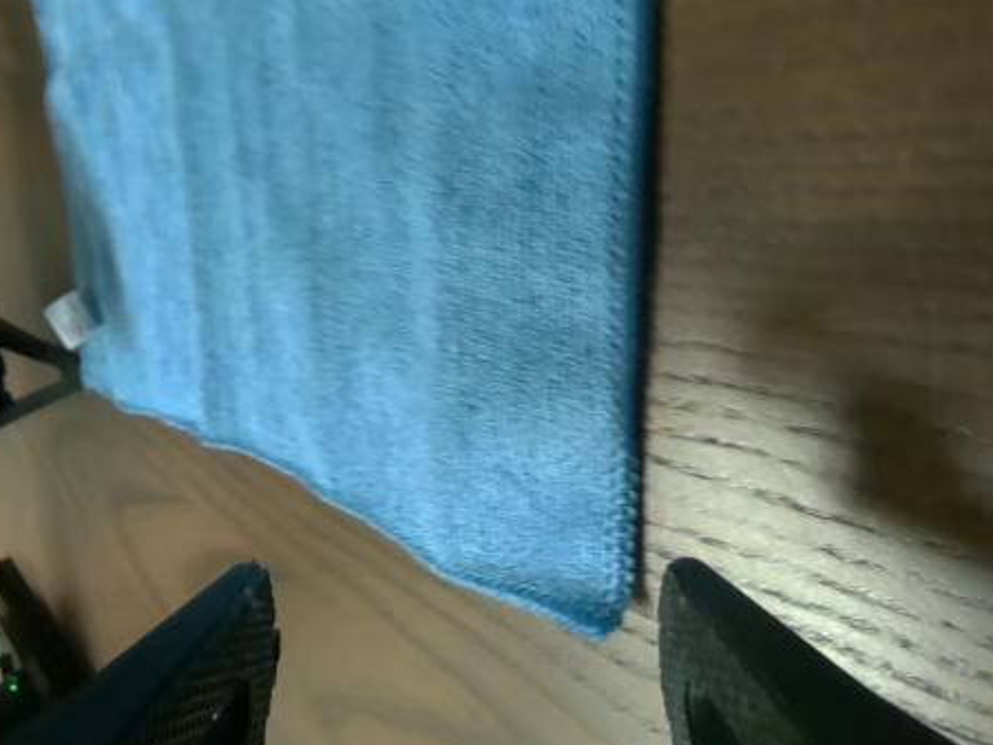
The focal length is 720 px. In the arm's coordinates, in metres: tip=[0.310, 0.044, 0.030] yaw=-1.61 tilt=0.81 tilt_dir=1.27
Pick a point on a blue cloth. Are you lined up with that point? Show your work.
Blue cloth: at (348, 127)
Spot straight below the gripper: (639, 514)
Error right in the image ≈ -0.084 m
Error up in the image ≈ 0.069 m
Image right, in the arm's axes = (cos(yaw), sin(yaw)) = (cos(-1.61), sin(-1.61)) = (-0.039, -0.999)
Image up, in the arm's axes = (-sin(yaw), cos(yaw)) = (0.999, -0.039)
Move = error right * image right + error up * image up = -0.084 * (-0.039, -0.999) + 0.069 * (0.999, -0.039) = (0.072, 0.081) m
Goal = tip + move = (0.310, 0.044) + (0.072, 0.081) = (0.382, 0.125) m
Length of the move = sqrt(0.072^2 + 0.081^2) = 0.108 m
Lined up (within 0.02 m)? 0.108 >= 0.02, so no
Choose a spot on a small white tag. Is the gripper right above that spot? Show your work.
Small white tag: at (69, 315)
Spot straight below the gripper: (639, 514)
Error right in the image ≈ -0.288 m
Error up in the image ≈ -0.003 m
Image right, in the arm's axes = (cos(yaw), sin(yaw)) = (cos(-1.61), sin(-1.61)) = (-0.039, -0.999)
Image up, in the arm's axes = (-sin(yaw), cos(yaw)) = (0.999, -0.039)
Move = error right * image right + error up * image up = -0.288 * (-0.039, -0.999) + (-0.003) * (0.999, -0.039) = (0.008, 0.288) m
Goal = tip + move = (0.310, 0.044) + (0.008, 0.288) = (0.318, 0.332) m
Length of the move = sqrt(0.008^2 + 0.288^2) = 0.288 m
Lined up (within 0.02 m)? 0.288 >= 0.02, so no
